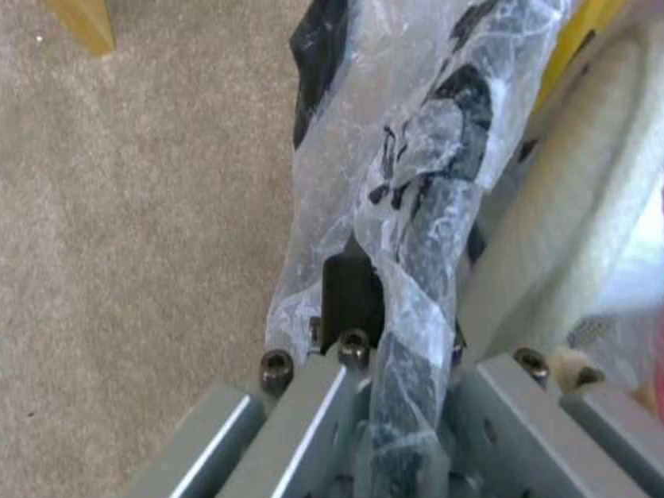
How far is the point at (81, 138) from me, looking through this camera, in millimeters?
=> 453 mm
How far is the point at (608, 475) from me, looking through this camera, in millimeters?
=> 67 mm
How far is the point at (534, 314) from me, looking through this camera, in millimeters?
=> 121 mm
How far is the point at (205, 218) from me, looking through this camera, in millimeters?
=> 442 mm
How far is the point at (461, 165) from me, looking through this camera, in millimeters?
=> 103 mm
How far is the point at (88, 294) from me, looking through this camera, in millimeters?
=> 434 mm
